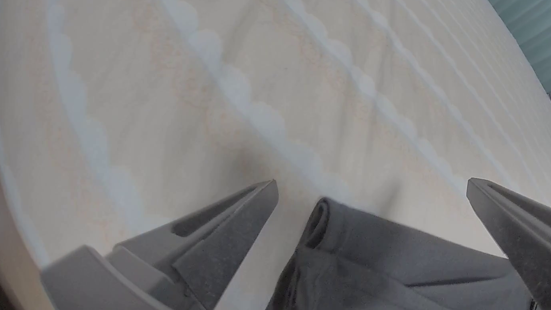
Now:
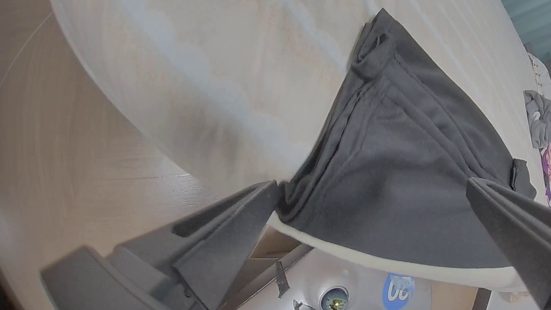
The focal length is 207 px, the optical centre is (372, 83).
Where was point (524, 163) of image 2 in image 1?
out of view
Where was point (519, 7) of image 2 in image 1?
[541, 53]
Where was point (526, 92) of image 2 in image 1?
out of view
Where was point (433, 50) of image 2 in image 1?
[434, 199]
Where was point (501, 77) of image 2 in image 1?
[530, 167]
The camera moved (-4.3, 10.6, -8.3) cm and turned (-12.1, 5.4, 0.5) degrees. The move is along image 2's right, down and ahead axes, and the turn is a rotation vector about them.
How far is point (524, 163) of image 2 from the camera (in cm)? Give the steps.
Same point in image 1: out of view, so can't triangulate
Estimated depth ~ 37.8 cm
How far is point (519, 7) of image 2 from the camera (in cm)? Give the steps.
Same point in image 1: (541, 53)
Lens distortion: too large to triangulate
Estimated depth ~ 141.4 cm
